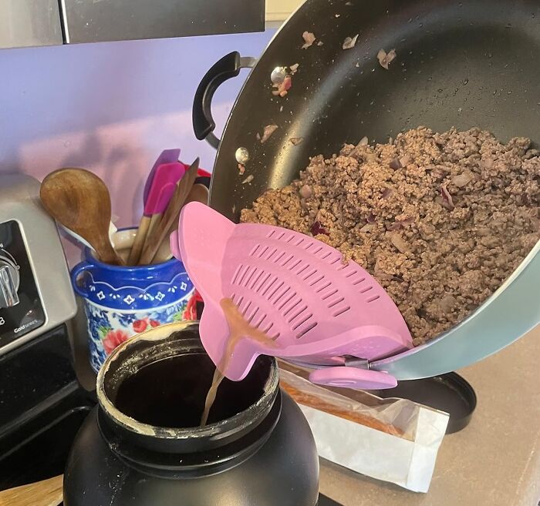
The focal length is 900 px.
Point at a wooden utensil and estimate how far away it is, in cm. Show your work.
Pixel: (170, 214)
Endpoints: (143, 264), (198, 159)
Apparent span = √((198 - 143)² + (264 - 159)²) = 119 px
True span ≈ 13.1 cm
Distance from the camera = focal length · true span / apparent span = 900 · 13.1 / 119 = 99.1 cm
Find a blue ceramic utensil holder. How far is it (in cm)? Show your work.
Pixel: (128, 297)
Endpoints: (86, 314), (187, 274)
Apparent span = √((187 - 86)² + (314 - 274)²) = 109 px
True span ≈ 11.7 cm
Distance from the camera = focal length · true span / apparent span = 900 · 11.7 / 109 = 96.6 cm
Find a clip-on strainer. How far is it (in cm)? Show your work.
Pixel: (288, 299)
Endpoints: (170, 236), (393, 354)
Apparent span = √((393 - 170)² + (354 - 236)²) = 252 px
True span ≈ 21.9 cm
Distance from the camera = focal length · true span / apparent span = 900 · 21.9 / 252 = 78.2 cm
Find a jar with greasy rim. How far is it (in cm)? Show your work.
Pixel: (173, 440)
Endpoints: (85, 421), (314, 447)
Apparent span = √((314 - 85)² + (447 - 421)²) = 230 px
True span ≈ 18.1 cm
Distance from the camera = focal length · true span / apparent span = 900 · 18.1 / 230 = 70.8 cm
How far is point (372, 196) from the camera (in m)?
0.883
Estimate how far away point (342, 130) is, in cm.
97.4
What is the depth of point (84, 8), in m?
0.689
